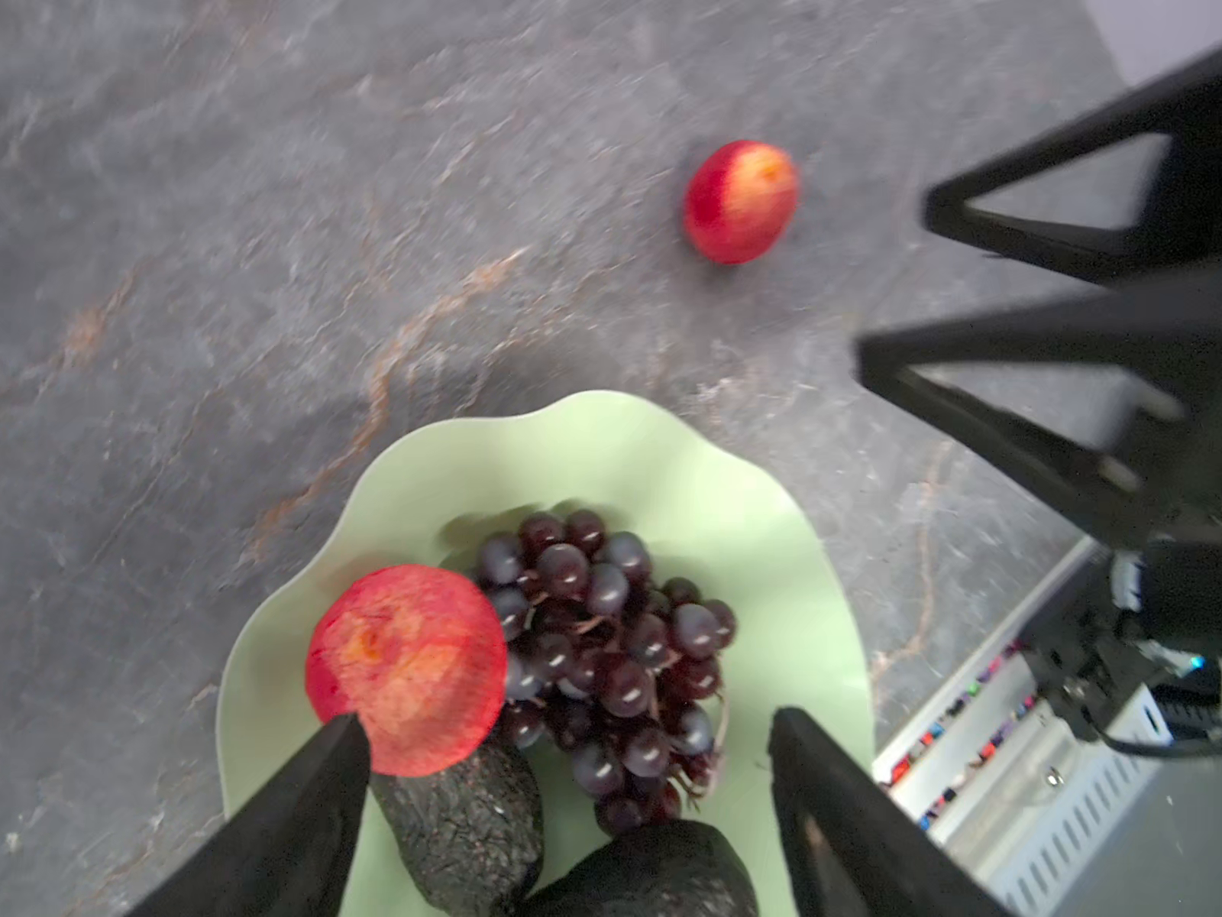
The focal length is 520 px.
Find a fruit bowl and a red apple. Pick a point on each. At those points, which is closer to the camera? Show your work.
Fruit bowl: at (606, 453), depth ~ 20.2 cm
Red apple: at (744, 183), depth ~ 23.8 cm
Compare the depths: 20.2 < 23.8
Closer to the camera: fruit bowl
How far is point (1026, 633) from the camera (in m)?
0.304
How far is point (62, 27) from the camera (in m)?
0.216
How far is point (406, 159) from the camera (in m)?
0.246
